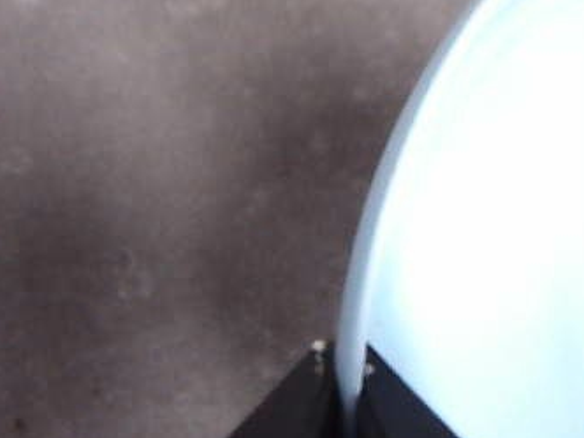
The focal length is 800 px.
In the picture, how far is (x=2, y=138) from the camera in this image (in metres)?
0.352

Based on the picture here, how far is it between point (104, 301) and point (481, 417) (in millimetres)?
202

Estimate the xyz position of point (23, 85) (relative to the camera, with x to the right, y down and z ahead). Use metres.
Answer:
(-0.119, -0.060, 0.365)

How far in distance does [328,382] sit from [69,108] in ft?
0.918

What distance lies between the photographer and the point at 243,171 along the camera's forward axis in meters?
0.363

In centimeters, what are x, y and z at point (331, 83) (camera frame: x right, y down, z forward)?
(2.0, -6.7, 39.3)

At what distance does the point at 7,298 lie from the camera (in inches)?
12.69

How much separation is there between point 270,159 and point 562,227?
0.212m

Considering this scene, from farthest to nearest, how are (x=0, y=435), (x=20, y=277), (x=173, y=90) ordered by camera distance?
1. (x=173, y=90)
2. (x=20, y=277)
3. (x=0, y=435)

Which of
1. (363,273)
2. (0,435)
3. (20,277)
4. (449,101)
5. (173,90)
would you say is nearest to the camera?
(363,273)

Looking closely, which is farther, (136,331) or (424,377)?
(136,331)

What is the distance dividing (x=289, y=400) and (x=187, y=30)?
1.022 feet

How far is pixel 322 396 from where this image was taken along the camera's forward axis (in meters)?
0.110

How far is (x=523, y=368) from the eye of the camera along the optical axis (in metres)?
0.166

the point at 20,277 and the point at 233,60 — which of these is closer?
the point at 20,277

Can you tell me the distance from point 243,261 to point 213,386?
0.055m

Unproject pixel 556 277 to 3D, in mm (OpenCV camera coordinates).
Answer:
(57, 13, 169)

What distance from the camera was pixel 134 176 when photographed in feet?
1.159

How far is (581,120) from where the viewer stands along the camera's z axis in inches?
6.64

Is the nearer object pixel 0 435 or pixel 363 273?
pixel 363 273

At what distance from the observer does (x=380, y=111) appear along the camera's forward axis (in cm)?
39.1

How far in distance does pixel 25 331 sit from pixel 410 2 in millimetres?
255

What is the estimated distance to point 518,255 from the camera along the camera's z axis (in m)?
0.165
